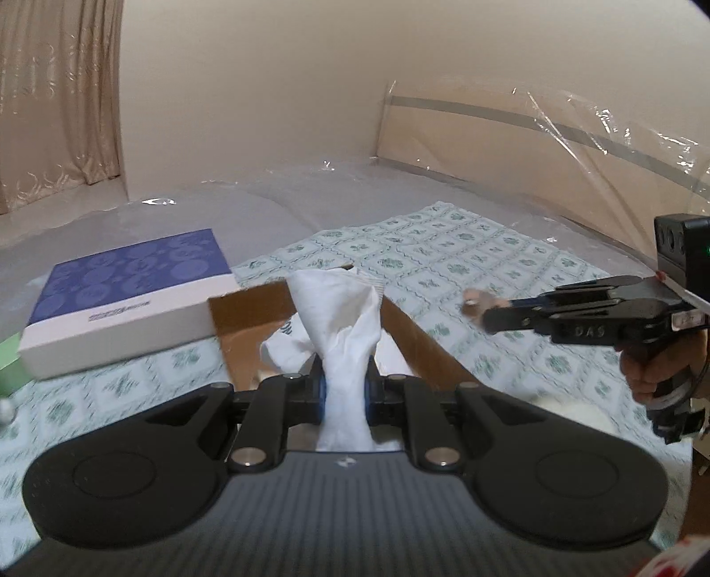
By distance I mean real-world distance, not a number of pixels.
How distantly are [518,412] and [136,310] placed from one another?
1.452 ft

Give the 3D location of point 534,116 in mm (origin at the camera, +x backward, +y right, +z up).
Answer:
(-1006, 722, 632)

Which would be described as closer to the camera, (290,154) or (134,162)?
(134,162)

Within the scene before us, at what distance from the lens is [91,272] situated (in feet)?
1.472

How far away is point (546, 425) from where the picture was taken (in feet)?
0.203

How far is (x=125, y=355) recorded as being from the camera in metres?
0.366

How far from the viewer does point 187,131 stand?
1011 millimetres

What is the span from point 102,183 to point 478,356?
5.762 ft

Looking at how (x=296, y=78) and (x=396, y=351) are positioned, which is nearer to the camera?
(x=396, y=351)

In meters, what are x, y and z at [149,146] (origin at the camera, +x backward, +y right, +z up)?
(-0.944, -0.690, 0.474)

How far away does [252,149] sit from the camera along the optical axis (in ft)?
3.983

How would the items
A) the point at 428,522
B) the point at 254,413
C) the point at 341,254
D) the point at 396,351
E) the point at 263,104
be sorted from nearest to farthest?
the point at 428,522 → the point at 254,413 → the point at 396,351 → the point at 341,254 → the point at 263,104

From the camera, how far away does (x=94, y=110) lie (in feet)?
3.735

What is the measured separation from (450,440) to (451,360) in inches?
11.18

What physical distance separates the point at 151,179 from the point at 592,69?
1672 mm

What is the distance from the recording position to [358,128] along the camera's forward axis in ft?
4.963

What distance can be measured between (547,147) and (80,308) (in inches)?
55.65

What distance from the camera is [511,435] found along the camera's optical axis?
0.199 ft

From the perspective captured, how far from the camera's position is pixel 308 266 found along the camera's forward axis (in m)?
0.608

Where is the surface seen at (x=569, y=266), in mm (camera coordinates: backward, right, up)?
(-680, 547, 37)

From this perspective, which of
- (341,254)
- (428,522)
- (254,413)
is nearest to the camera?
(428,522)

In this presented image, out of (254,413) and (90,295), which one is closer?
(254,413)

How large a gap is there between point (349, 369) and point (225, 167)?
4.084ft
